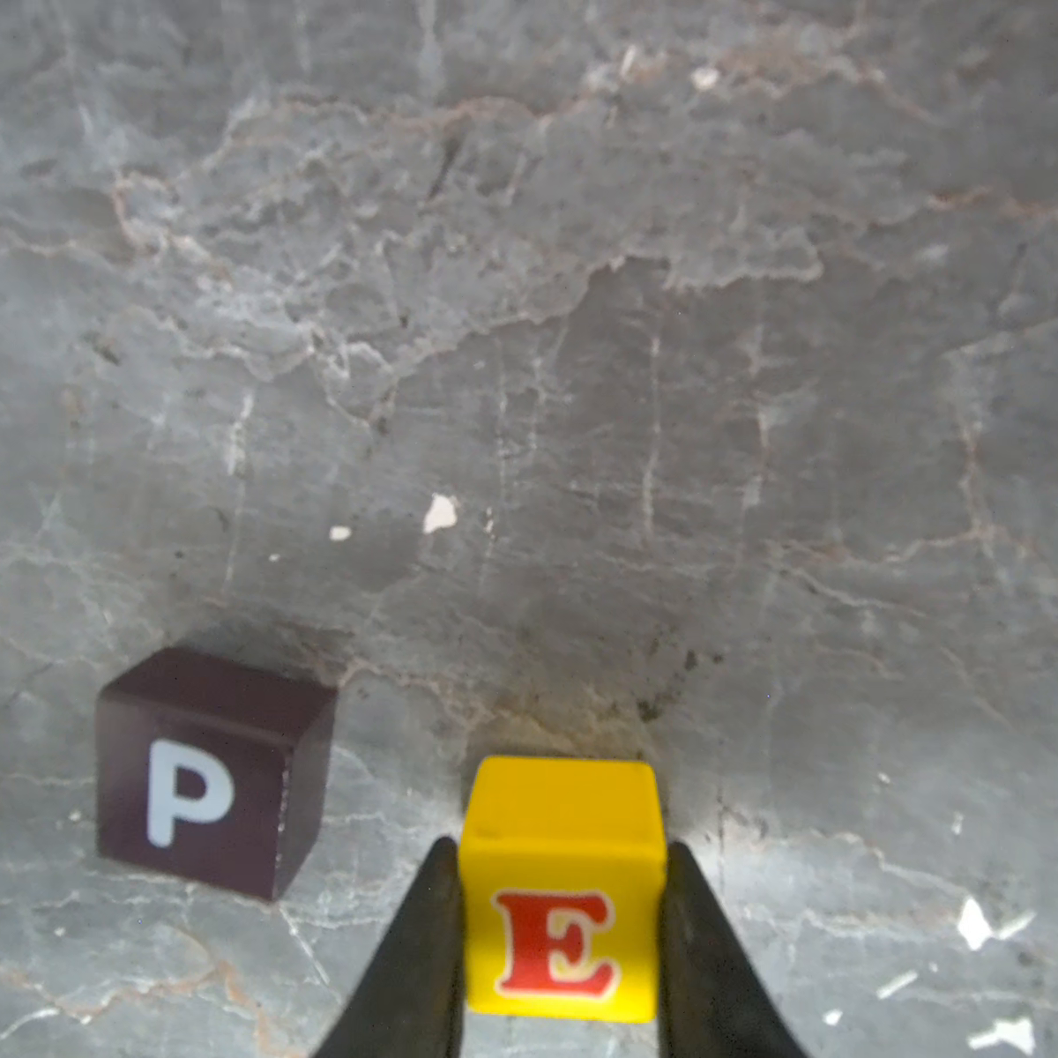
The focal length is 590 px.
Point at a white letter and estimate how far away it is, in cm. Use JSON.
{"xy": [170, 755], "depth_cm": 8.7}
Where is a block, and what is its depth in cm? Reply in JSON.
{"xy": [563, 839], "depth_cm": 8.3}
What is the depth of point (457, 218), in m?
0.080
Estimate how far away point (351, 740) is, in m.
0.102
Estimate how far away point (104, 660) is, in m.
0.102
